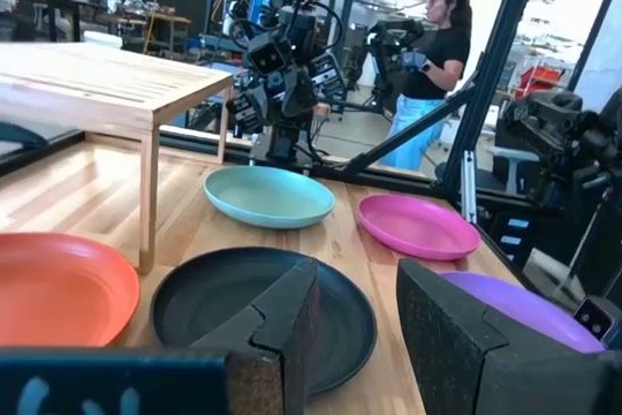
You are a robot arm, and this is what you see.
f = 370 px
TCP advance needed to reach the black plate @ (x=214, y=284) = 230 mm
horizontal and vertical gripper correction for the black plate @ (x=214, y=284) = Left: 125 mm, then down: 142 mm
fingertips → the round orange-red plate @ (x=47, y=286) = 337 mm
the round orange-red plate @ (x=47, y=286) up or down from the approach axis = Down
